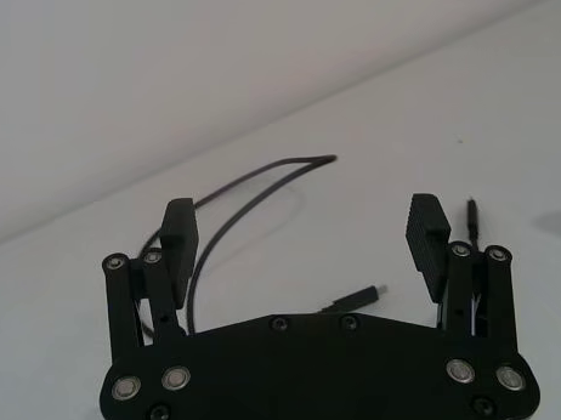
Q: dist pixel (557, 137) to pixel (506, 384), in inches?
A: 14.6 inches
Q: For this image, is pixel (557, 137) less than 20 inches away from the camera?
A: yes
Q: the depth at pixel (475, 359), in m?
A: 0.106 metres
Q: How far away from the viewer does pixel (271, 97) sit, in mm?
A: 529 millimetres
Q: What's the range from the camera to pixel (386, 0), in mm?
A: 516 millimetres
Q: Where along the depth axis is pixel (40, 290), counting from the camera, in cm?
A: 43.8 centimetres
